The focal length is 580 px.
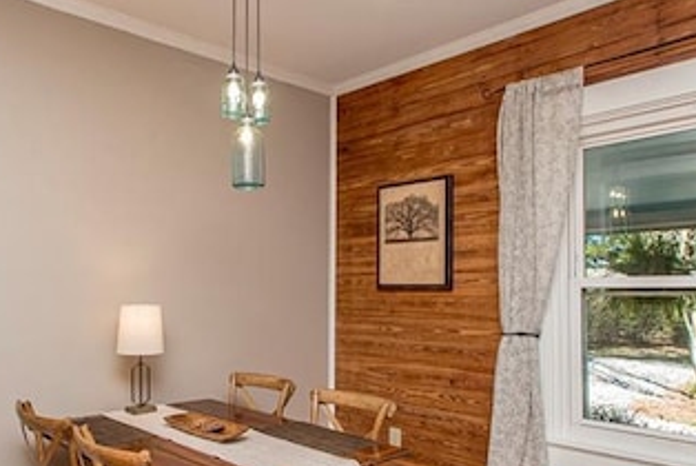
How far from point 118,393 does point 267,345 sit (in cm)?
105

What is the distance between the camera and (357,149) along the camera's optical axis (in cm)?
394

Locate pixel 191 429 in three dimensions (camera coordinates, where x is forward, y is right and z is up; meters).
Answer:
(2.19, -0.64, -0.80)

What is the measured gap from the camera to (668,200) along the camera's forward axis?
2969 mm

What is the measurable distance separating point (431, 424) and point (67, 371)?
2.06m

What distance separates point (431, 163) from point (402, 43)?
682 millimetres

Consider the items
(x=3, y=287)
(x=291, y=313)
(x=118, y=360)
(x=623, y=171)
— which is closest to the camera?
(x=3, y=287)

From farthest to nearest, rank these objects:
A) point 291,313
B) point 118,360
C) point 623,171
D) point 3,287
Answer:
1. point 291,313
2. point 623,171
3. point 118,360
4. point 3,287

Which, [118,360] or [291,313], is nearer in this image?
[118,360]

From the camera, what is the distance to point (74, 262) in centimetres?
249

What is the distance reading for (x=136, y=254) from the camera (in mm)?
2757

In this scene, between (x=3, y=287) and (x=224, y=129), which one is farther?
(x=224, y=129)

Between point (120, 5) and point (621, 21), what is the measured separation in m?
2.30

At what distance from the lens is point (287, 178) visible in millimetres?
3727

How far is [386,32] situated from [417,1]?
329 mm

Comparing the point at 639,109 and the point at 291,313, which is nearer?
the point at 639,109

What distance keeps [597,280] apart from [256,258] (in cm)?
175

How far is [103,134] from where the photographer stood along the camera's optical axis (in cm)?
267

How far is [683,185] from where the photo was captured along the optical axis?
2.94m

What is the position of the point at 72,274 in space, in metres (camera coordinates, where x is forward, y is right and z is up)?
(2.47, -1.29, -0.19)

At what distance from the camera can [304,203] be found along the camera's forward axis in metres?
3.83

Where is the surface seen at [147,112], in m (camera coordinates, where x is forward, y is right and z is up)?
(2.88, -1.05, 0.62)

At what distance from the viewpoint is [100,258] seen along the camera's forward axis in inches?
102
